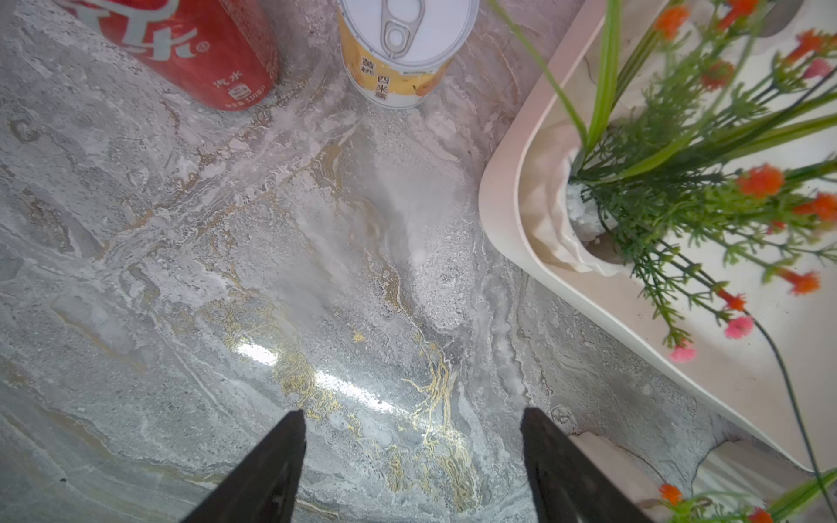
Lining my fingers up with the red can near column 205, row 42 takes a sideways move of 8.7 centimeters left.
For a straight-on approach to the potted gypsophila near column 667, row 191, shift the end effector 10.3 centimeters right and 5.6 centimeters up.
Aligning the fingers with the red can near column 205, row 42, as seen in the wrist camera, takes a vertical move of 10.8 centimeters up.
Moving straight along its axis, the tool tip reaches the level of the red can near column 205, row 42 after 8.4 centimeters.
